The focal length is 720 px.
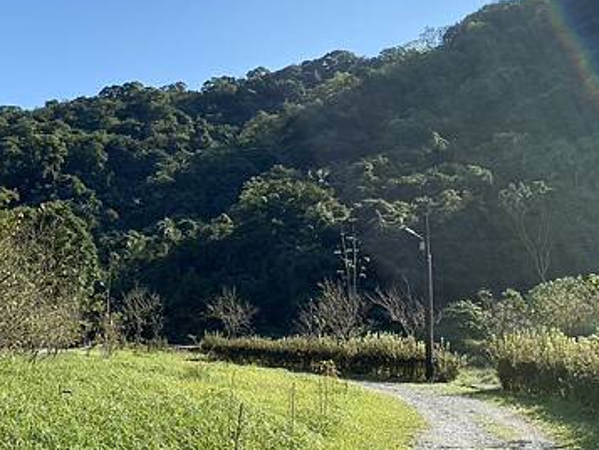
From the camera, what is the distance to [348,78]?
78.3m

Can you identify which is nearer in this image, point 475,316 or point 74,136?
point 475,316

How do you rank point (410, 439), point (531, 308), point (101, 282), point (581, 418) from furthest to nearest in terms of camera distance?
point (101, 282) > point (531, 308) > point (581, 418) > point (410, 439)

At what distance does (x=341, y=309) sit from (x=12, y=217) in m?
23.4

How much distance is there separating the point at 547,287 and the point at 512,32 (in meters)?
42.6

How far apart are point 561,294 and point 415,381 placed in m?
6.95

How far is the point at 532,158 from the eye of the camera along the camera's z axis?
5215 cm

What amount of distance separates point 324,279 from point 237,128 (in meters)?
33.6

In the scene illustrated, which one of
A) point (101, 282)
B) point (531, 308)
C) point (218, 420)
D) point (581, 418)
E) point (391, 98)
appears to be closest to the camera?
point (218, 420)

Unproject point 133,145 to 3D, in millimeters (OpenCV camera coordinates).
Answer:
(-14975, -7170, 63614)

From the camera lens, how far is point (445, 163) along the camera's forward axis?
57.0 metres

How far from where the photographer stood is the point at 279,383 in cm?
1881

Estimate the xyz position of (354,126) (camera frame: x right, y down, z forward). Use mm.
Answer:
(5207, -9363, 68956)

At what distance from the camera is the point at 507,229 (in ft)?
158

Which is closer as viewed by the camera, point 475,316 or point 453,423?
point 453,423

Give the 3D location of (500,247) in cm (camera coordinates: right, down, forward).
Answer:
(1276, 137, 4793)

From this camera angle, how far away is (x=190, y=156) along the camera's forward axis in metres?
67.4

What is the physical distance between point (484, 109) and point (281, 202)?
770 inches

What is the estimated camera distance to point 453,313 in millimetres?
35984

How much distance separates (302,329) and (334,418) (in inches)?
1329

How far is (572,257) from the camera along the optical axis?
44948mm

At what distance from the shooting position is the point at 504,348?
22675 mm
